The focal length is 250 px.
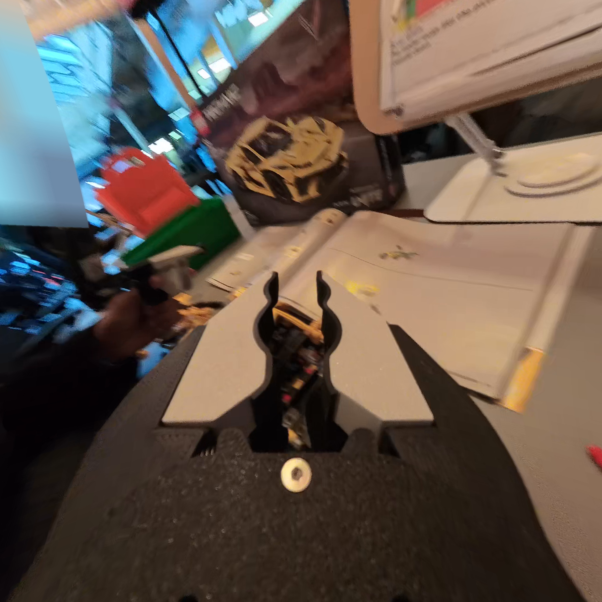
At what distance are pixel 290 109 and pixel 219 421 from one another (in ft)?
1.48

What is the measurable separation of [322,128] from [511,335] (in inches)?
14.10

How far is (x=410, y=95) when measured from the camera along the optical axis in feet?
0.81

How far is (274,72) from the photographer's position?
0.36m

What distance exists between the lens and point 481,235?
0.884ft

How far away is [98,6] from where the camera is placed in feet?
11.97

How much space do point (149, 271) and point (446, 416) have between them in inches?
14.40

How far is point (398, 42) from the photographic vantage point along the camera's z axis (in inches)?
9.54

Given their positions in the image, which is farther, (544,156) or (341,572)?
(544,156)

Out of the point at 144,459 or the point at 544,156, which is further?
the point at 544,156

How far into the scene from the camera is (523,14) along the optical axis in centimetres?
17.4

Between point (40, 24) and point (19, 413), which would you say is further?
point (40, 24)

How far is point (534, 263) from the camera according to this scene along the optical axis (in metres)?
0.22

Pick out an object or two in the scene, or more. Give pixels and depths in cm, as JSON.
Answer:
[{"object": "yellow model", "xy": [293, 314], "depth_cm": 24.3}, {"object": "instruction booklet", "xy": [440, 293], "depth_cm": 24.2}]

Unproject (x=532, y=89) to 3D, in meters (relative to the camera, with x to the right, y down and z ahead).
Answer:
(0.168, -0.154, 0.184)

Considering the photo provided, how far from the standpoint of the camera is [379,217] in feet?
1.16

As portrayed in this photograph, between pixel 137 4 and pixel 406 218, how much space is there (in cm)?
313.6

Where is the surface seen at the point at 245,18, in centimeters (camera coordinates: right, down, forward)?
(-94.2, -481.5, 429.8)
